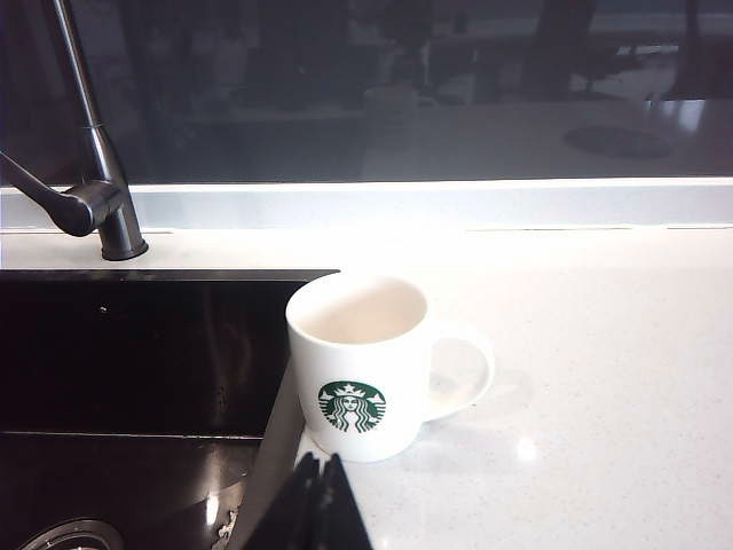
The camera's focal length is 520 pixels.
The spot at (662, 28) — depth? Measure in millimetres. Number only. 532
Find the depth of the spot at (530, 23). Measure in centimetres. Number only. 53.7
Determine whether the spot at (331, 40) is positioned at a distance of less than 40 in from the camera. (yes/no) Yes.
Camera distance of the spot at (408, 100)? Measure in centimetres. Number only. 57.9
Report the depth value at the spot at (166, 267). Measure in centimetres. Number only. 55.7
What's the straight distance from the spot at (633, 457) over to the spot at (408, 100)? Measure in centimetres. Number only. 42.0
